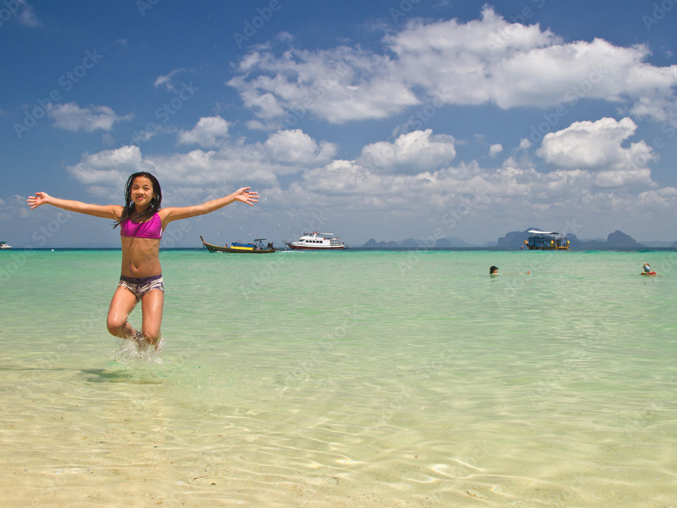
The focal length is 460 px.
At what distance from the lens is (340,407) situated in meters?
4.97

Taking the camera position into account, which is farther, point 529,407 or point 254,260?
point 254,260

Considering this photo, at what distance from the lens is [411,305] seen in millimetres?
14014

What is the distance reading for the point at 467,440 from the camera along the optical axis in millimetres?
4000

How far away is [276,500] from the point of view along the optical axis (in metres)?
2.98

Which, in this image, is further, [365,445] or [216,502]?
[365,445]

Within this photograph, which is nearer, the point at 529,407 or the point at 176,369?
the point at 529,407

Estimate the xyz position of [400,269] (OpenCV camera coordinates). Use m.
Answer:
(5.20, 1.29, 38.37)

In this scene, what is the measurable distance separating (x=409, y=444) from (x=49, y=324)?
32.5 ft

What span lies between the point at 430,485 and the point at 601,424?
7.19 ft

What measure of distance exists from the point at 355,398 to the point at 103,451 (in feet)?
8.48

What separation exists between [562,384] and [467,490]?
3.25 m

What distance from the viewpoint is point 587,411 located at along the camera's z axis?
471 cm

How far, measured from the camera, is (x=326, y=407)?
497 centimetres

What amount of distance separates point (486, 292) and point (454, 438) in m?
14.9

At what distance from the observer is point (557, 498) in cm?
302

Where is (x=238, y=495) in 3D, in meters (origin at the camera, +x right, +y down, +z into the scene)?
(-0.64, 1.56, 3.03)

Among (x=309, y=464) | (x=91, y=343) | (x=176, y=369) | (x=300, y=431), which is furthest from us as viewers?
(x=91, y=343)

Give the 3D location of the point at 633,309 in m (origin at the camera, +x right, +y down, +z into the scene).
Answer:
(8.30, 1.58, 12.80)

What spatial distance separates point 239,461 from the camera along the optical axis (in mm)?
3573

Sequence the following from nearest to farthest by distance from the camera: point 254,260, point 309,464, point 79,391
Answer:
point 309,464 → point 79,391 → point 254,260

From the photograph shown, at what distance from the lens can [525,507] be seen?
291 cm

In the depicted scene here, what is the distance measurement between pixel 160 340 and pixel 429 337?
5.07 metres
